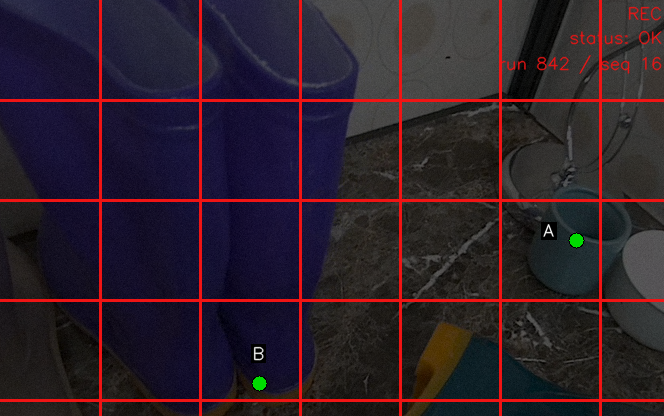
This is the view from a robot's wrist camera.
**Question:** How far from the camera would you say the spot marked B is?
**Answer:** Roughly 37.8cm.

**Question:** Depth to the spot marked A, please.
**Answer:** Roughly 45.1cm.

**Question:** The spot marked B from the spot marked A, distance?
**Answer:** Roughly 29.5cm.

